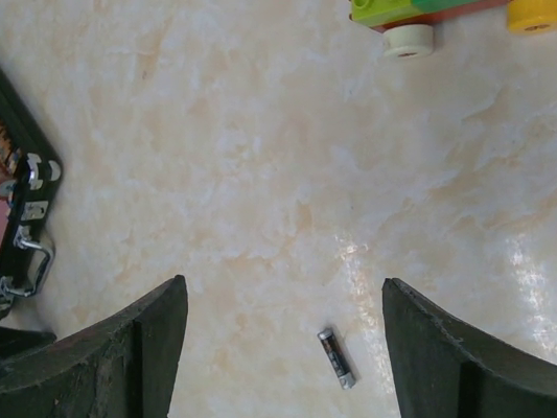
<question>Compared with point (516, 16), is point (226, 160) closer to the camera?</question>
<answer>Nope.</answer>
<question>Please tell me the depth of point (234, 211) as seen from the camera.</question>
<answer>By my estimate, point (234, 211) is 363 millimetres from the camera.</answer>
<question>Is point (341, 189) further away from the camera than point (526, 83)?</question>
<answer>Yep.</answer>
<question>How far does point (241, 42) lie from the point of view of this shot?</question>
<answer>Looking through the camera, point (241, 42) is about 337 millimetres away.</answer>
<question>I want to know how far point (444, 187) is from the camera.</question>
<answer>Relative to the camera, point (444, 187) sits at a depth of 259 millimetres.</answer>
